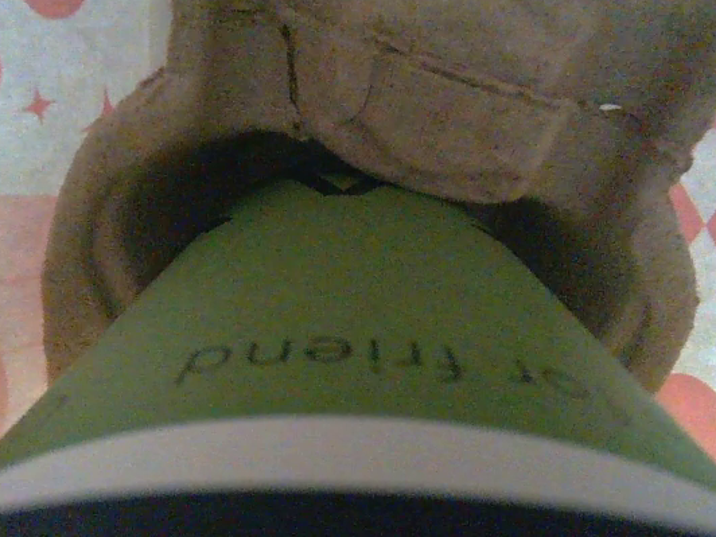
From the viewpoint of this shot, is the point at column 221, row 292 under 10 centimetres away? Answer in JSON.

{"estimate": true}

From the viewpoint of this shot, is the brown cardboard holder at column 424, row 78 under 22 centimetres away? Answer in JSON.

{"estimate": true}

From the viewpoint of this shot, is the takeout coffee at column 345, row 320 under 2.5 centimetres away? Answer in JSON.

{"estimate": false}

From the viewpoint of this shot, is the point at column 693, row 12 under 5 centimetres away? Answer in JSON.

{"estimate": false}

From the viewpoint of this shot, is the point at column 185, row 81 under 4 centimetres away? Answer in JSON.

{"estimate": false}

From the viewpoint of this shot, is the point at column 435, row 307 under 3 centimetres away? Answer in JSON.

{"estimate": false}

